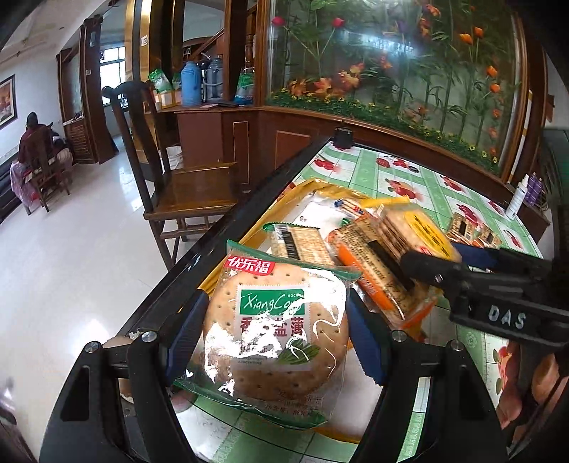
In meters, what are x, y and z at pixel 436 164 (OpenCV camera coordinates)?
(1.009, -0.424, 1.030)

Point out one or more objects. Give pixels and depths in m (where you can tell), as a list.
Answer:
- round green-wrapped cracker pack (276,321): 0.097 m
- white spray bottle (517,199)
- orange-edged pack (377,271): 0.166 m

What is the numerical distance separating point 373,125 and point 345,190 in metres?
1.070

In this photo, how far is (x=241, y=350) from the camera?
9.0 cm

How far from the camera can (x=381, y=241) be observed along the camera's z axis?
18.8cm

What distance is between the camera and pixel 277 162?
146.8 cm

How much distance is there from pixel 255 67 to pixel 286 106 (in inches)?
13.33

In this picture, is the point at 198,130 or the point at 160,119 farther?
the point at 160,119

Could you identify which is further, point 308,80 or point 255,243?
point 308,80

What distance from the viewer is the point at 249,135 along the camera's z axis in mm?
1384

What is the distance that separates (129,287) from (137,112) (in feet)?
3.061

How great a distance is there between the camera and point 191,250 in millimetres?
270

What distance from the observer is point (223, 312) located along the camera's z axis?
0.103 m

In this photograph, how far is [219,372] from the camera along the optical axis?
86 millimetres

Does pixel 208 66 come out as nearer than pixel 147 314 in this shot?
No

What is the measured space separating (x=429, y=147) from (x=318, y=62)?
0.846 meters

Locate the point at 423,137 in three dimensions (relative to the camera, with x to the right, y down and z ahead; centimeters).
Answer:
(91.6, -58.2, 101.1)

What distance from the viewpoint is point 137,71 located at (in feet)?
4.095
